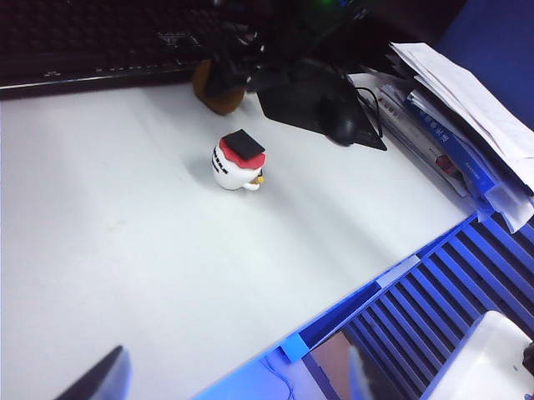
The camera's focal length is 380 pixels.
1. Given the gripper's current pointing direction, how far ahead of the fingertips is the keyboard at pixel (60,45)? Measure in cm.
34.5
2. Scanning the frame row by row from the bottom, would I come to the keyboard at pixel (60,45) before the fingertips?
no
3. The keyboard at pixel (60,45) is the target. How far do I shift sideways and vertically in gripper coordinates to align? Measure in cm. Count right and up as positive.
-20.9, 3.1
